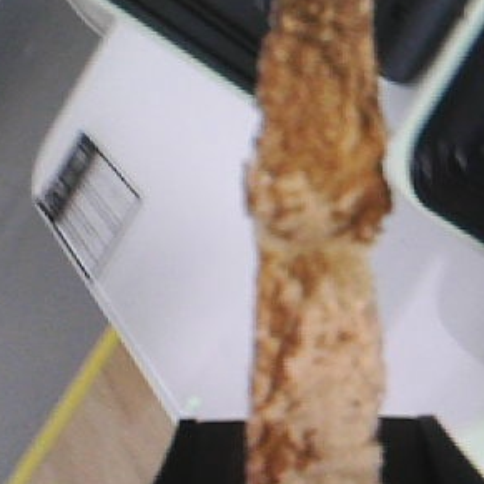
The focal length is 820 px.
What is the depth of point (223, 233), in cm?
48.0
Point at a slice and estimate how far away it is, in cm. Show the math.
Location: (315, 246)
Opposite edges: (255, 319), (378, 319)
Size in pixels = 378 - 255 = 123 px
True size ~ 1.4 cm
Distance from the camera = focal length * true size / size in pixels = 820 * 1.4 / 123 = 9.3 cm
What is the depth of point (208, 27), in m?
0.297
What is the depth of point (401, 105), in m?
0.327
